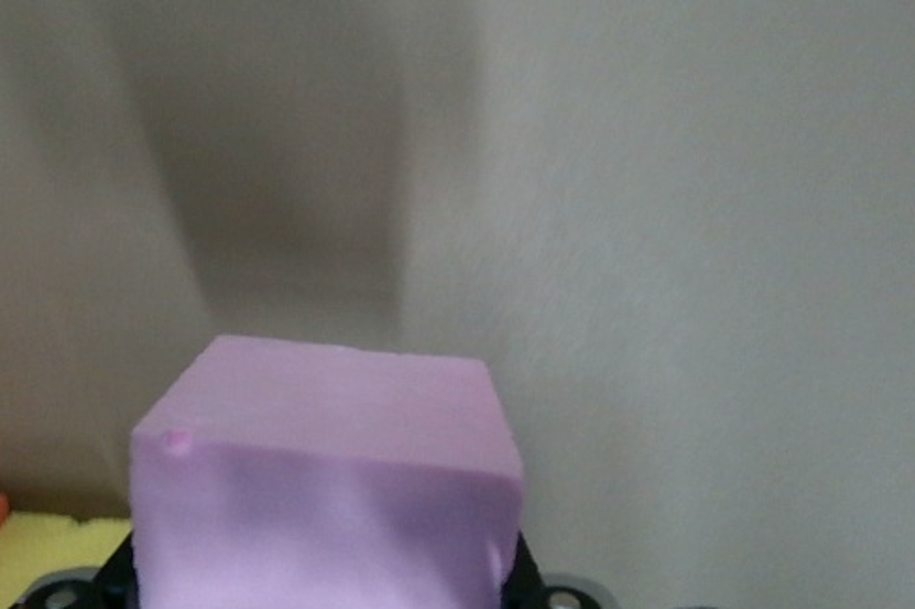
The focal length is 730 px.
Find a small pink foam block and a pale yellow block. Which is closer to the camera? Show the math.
Small pink foam block: at (329, 493), depth ≈ 11.3 cm
Pale yellow block: at (32, 546), depth ≈ 27.6 cm
Comparison: 11.3 < 27.6
Answer: small pink foam block
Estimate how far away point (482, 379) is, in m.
0.162
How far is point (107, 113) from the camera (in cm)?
22.8
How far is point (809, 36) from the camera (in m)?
0.209
